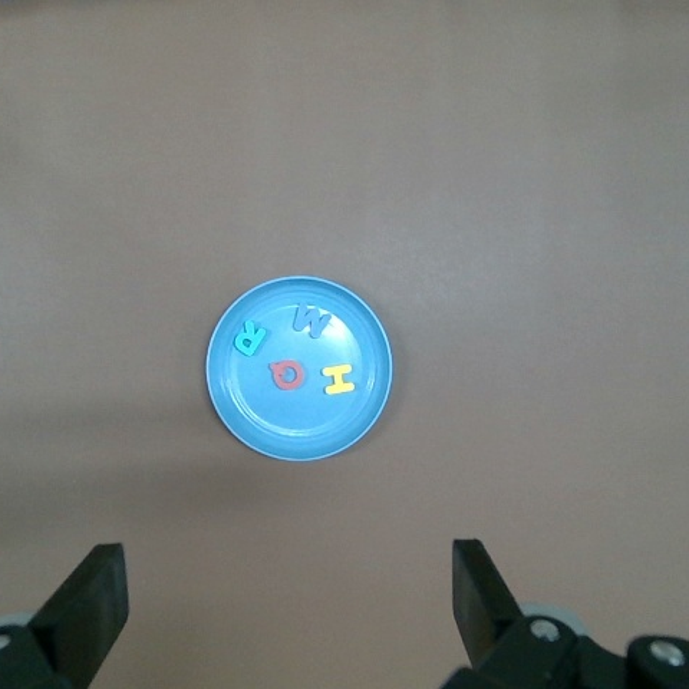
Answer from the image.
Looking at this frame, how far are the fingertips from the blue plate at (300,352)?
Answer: ~17.6 inches
